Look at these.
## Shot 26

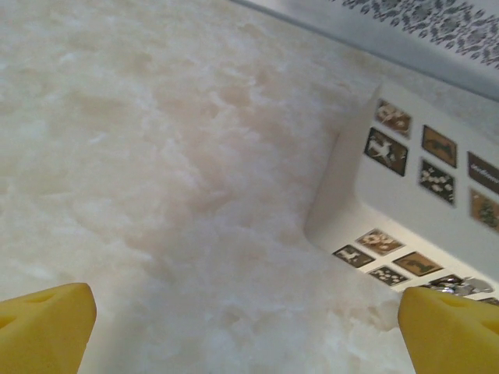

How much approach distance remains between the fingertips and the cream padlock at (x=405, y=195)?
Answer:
Moving straight along its axis, the tool tip reaches the level of the cream padlock at (x=405, y=195) after 0.144 meters.
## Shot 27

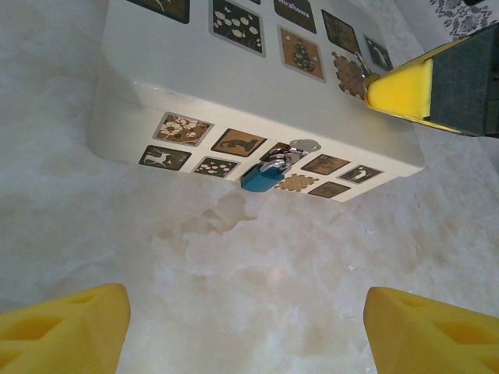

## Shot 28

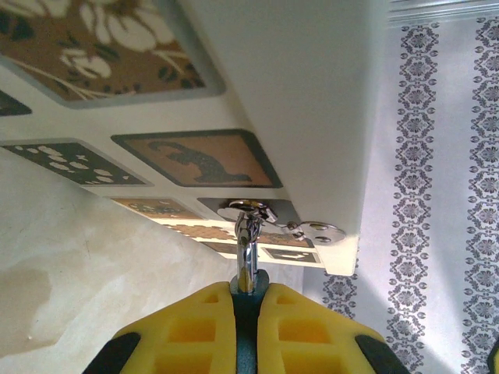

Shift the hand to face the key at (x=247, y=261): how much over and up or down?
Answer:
The lateral and vertical move bringing the gripper in line with the key at (x=247, y=261) is 0.000 meters right and 0.016 meters up.
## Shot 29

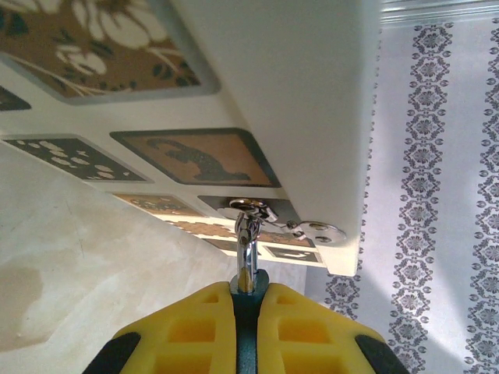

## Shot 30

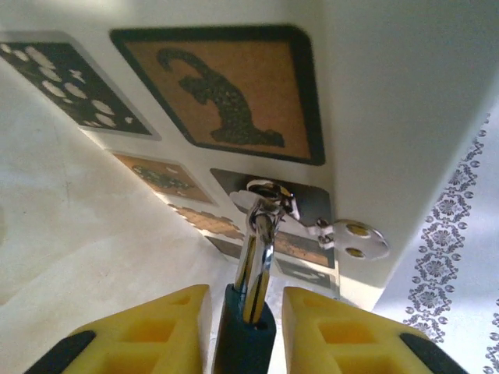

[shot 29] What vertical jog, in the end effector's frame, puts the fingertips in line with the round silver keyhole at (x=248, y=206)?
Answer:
Relative to where the jaws point in the wrist view, the round silver keyhole at (x=248, y=206) is 0.030 meters up.
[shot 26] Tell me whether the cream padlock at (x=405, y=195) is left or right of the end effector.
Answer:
In the photo, the cream padlock at (x=405, y=195) is found to the right of the gripper.
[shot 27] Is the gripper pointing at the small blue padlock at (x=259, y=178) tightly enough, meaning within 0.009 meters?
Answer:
No
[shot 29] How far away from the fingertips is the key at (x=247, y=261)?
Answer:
Straight-line range from the fingertips to the key at (x=247, y=261): 0.017 meters.
